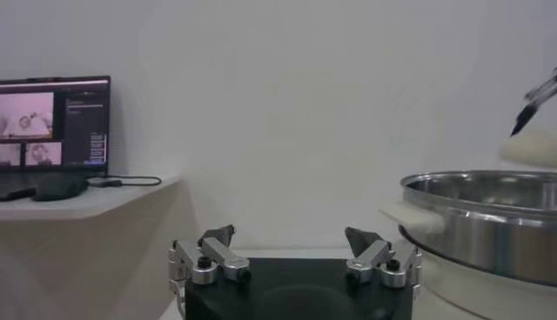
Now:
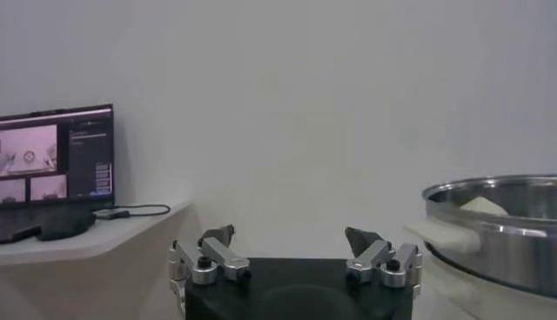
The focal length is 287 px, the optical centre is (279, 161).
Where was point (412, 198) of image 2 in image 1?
[397, 188]
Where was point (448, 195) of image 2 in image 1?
[426, 184]
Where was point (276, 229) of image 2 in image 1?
[264, 208]
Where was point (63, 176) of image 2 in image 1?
[59, 144]
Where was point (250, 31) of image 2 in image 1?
[251, 12]
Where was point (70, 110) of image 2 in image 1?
[68, 79]
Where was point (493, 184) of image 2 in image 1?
[468, 178]
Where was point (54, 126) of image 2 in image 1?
[50, 94]
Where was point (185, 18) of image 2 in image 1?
out of view
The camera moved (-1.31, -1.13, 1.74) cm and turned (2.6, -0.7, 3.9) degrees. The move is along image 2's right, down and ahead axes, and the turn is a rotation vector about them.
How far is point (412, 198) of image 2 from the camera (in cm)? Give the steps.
In image 1: (397, 188)
Lens distortion: small
Without the rotation = (397, 188) rotated by (-2.6, 0.7, -3.9) degrees = (404, 193)
Parallax in x = 404 - 412 = -8 px, too small to triangulate
Depth ≈ 67.7 cm
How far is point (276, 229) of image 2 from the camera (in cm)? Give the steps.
In image 1: (264, 208)
Lens distortion: small
Without the rotation = (264, 208) rotated by (-2.6, 0.7, -3.9) degrees = (271, 222)
Parallax in y = 222 - 229 = -7 px, too small to triangulate
Depth ≈ 70.9 cm
